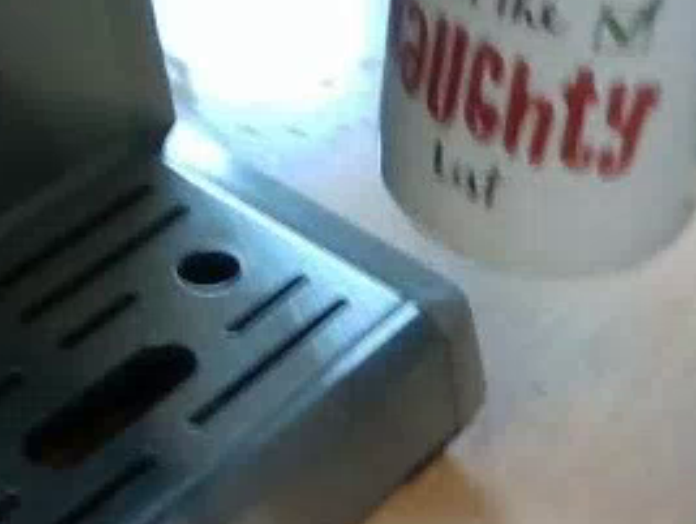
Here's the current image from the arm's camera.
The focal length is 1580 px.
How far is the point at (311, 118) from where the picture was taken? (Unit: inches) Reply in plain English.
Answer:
The point at (311, 118) has a depth from the camera of 24.7 inches.
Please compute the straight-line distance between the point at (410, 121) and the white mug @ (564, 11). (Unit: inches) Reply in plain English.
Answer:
From the point at (410, 121) to the white mug @ (564, 11) it is 2.2 inches.
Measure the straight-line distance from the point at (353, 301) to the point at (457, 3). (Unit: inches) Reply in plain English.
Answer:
Measured in 3D, the distance from the point at (353, 301) to the point at (457, 3) is 6.5 inches.
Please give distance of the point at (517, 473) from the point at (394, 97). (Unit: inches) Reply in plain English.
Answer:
The segment joining the point at (517, 473) and the point at (394, 97) has a length of 7.0 inches.
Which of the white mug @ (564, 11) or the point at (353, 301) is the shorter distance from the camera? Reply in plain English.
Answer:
From the camera's viewpoint, the closer of the white mug @ (564, 11) and the point at (353, 301) is the white mug @ (564, 11).
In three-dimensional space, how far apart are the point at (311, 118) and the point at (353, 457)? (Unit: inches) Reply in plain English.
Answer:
The Euclidean distance from the point at (311, 118) to the point at (353, 457) measures 8.2 inches.
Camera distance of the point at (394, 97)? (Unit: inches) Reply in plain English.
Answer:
The estimated depth of the point at (394, 97) from the camera is 13.9 inches.
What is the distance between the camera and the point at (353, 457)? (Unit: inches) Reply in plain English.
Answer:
From the lens, the point at (353, 457) is about 17.8 inches away.
